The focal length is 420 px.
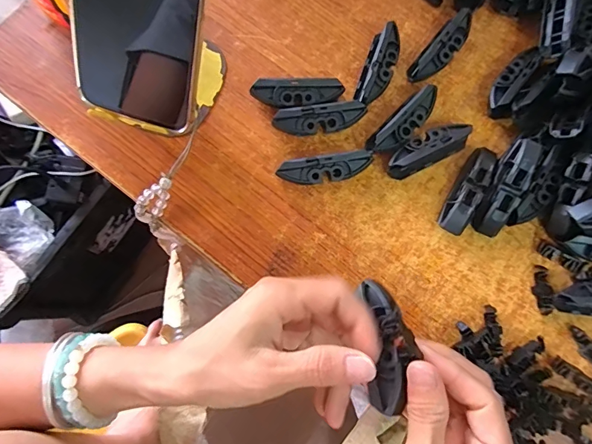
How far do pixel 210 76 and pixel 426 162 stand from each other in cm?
18.6

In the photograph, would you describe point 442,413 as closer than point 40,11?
Yes

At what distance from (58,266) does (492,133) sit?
0.618 metres

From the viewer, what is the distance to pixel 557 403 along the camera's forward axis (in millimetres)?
285

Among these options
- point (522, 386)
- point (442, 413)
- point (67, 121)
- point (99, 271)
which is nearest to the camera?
point (442, 413)

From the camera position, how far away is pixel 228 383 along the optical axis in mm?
209

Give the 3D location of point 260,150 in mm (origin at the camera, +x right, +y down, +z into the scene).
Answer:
(-28, -56, 328)

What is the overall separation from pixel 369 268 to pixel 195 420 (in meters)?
0.171

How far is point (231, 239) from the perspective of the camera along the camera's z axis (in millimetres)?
312

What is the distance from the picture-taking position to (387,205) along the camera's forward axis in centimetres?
32.1

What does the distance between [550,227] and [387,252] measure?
12.3 cm

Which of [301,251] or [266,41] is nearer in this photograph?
[301,251]

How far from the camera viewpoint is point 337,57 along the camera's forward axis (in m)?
0.347

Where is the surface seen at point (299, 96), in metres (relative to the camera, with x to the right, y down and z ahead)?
(0.003, -0.097, 0.322)

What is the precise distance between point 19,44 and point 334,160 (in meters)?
0.280

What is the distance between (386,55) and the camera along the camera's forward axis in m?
0.328

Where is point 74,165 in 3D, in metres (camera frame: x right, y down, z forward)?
(-0.329, -0.084, 0.617)

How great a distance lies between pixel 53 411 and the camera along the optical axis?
9.96 inches

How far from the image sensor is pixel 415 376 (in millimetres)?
210

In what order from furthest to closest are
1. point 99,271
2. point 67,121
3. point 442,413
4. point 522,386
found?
point 99,271, point 67,121, point 522,386, point 442,413

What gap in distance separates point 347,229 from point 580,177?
0.170 meters

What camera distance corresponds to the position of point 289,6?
357 millimetres
